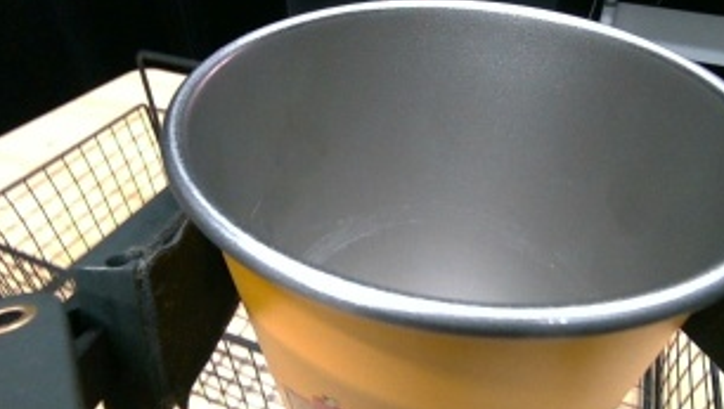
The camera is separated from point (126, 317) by 0.067 m.
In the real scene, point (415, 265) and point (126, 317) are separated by 0.071 m, point to point.
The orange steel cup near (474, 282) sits 0.122 m from the camera.
